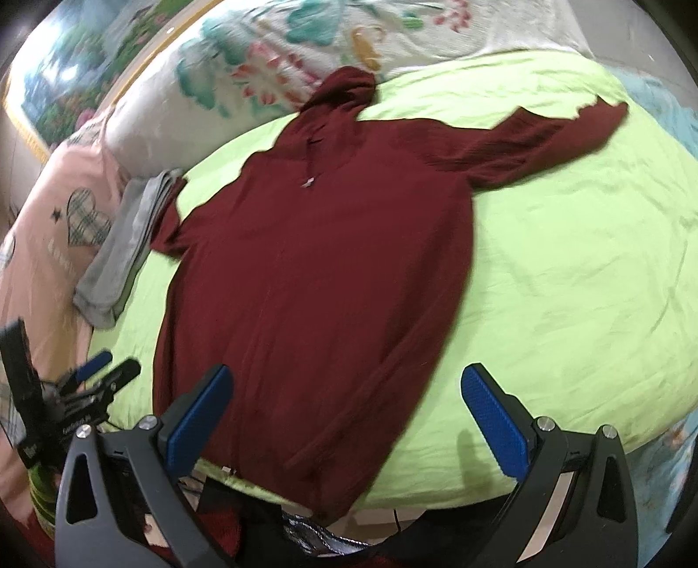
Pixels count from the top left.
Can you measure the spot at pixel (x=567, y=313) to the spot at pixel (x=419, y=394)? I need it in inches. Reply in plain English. Best guess: 5.2 inches.
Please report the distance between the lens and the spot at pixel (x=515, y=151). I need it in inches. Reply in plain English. The depth is 10.3 inches.
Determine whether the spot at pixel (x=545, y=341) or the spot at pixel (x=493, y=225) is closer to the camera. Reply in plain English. The closer one is the spot at pixel (x=545, y=341).
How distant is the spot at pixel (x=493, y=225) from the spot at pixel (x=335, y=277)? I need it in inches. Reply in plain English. approx 6.5 inches
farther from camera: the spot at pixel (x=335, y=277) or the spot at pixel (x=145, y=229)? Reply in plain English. The spot at pixel (x=145, y=229), by depth.
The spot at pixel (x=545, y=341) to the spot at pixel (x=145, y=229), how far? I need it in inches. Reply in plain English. I get 27.4 inches.
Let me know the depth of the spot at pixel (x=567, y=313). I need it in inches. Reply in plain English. Looks like 6.2 inches.
